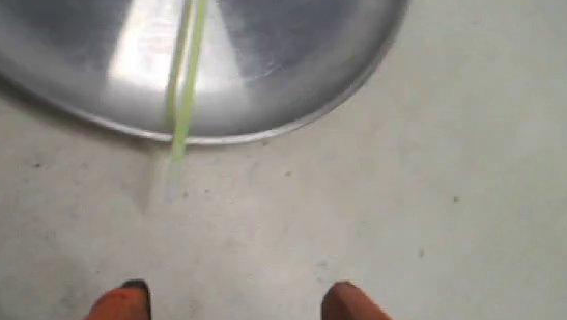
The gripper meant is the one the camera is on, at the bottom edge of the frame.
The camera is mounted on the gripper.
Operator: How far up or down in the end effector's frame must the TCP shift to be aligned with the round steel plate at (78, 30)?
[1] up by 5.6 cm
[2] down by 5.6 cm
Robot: 1
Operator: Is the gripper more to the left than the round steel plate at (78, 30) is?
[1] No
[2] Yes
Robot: 1
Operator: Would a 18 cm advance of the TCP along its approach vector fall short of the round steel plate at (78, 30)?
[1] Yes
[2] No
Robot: 2
